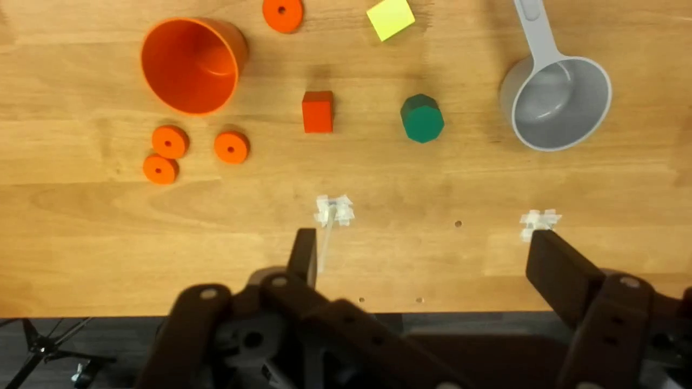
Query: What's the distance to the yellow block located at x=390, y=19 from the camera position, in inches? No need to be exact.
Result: Its depth is about 14 inches.
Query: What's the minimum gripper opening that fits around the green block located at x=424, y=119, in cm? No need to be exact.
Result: The green block located at x=424, y=119: about 4 centimeters.
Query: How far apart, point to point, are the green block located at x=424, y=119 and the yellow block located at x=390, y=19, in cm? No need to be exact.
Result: Somewhere around 10 centimeters.
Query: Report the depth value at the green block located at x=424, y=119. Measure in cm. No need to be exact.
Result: Maybe 38 centimeters.
